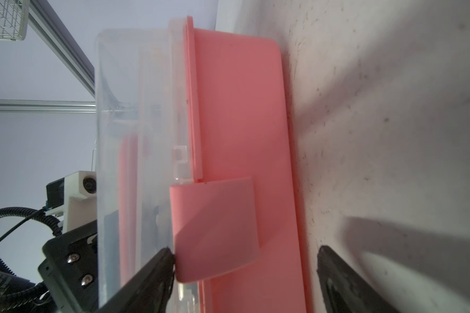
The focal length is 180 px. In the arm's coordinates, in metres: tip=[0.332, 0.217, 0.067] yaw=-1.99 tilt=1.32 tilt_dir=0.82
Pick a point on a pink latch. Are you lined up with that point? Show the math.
Pink latch: pixel (215, 227)
Where the gripper would land if lowered straight down: (330, 240)
Offset right in the image ~ -0.009 m
Offset up in the image ~ 0.012 m
Image right, in the arm's axes = (cos(yaw), sin(yaw)) = (cos(-1.99), sin(-1.99)) = (-0.407, -0.913)
Image up, in the arm's axes = (-sin(yaw), cos(yaw)) = (0.913, -0.407)
Move = offset right * image right + offset up * image up = -0.009 * (-0.407, -0.913) + 0.012 * (0.913, -0.407) = (0.015, 0.003) m
New position = tip + move = (0.332, 0.217) + (0.015, 0.003) = (0.347, 0.220) m
Distance to move = sqrt(0.015**2 + 0.003**2) = 0.015 m
Lined up (within 0.02 m)? 0.015 < 0.02, so yes
